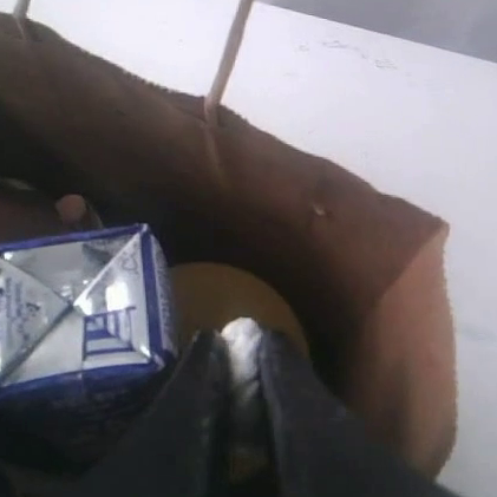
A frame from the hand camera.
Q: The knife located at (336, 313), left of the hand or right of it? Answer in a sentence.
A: I can't tell, because I don't see any knife.
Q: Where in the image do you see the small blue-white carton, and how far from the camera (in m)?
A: (73, 307), 0.143m
